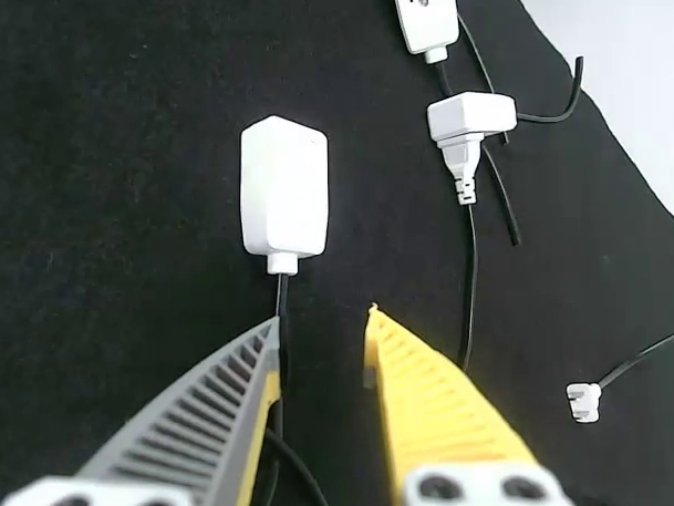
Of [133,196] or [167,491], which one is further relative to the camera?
[133,196]

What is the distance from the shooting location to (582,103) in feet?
1.489

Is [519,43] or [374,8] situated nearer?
[374,8]

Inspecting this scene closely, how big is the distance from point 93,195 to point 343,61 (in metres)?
0.142

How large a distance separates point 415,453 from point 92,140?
13.2cm

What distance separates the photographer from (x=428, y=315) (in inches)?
9.84

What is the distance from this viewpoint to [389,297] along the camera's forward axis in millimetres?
233

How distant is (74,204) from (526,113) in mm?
322

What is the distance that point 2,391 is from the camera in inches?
5.01

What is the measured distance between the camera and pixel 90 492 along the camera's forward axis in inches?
2.71

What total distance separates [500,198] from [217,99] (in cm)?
19.9

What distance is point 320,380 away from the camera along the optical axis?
0.645 ft

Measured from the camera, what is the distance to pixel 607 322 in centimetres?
39.0

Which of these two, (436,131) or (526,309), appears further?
(526,309)

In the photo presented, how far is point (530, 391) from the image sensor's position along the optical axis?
0.980 feet

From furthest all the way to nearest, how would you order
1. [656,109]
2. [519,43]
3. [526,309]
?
[656,109] → [519,43] → [526,309]

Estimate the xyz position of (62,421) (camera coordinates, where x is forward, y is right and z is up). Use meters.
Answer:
(0.135, -0.074, -0.046)

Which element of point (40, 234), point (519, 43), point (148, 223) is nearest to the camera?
point (40, 234)

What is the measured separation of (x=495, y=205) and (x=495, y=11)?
158 millimetres

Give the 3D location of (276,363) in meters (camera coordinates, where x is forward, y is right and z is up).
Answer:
(0.118, -0.014, -0.026)

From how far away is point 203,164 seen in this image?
0.180 meters

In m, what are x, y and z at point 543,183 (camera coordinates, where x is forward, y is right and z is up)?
(0.366, 0.148, 0.050)
